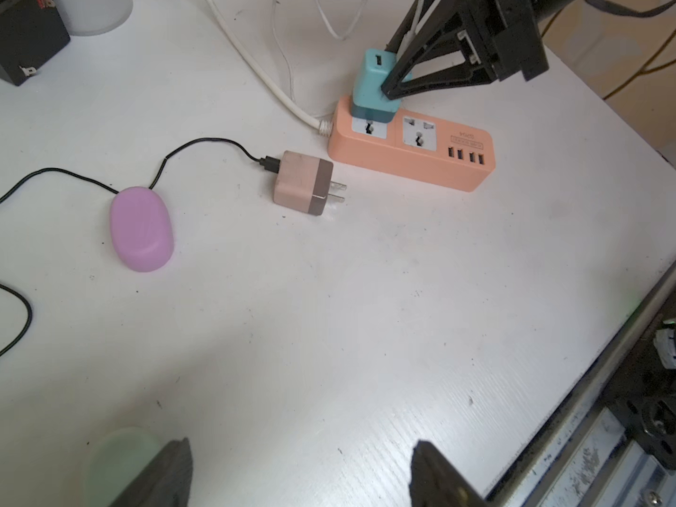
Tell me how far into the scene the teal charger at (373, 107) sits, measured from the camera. about 28cm
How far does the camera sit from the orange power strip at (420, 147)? about 29cm
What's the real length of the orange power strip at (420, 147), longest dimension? about 16cm
